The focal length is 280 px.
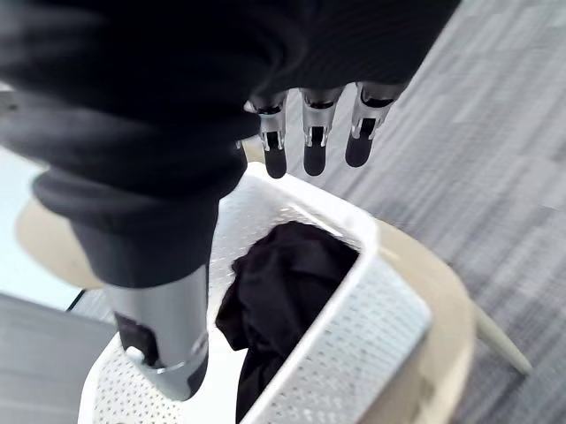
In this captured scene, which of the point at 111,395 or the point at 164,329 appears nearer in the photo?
the point at 164,329

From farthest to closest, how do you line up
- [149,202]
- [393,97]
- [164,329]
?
[393,97]
[164,329]
[149,202]

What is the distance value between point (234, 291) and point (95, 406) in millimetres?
215

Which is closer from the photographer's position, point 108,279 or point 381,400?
point 108,279

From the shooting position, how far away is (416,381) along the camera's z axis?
239 mm

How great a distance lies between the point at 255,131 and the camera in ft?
0.227

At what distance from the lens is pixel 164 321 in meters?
0.084

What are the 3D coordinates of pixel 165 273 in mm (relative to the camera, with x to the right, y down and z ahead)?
(-28, 13, 74)

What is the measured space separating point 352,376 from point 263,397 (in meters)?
0.075

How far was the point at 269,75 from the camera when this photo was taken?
0.198 ft

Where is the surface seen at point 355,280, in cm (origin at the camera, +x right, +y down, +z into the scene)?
(6.3, 4.0, 20.3)

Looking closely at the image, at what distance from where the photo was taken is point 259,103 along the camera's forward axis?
5.63 inches

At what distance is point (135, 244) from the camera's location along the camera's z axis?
6.7 centimetres

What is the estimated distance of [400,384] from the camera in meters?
0.244

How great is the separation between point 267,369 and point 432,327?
168mm

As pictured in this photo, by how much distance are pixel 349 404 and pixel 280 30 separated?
0.840ft

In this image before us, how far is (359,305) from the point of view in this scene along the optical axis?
0.206 m

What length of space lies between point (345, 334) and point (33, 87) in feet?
0.697

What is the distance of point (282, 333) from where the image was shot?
293 millimetres

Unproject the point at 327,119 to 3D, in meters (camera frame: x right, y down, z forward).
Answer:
(0.035, -0.063, 0.167)

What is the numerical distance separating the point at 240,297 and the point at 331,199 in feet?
0.553

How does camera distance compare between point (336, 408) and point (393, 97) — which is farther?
point (336, 408)

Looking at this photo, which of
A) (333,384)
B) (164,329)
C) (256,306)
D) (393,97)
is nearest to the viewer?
(164,329)
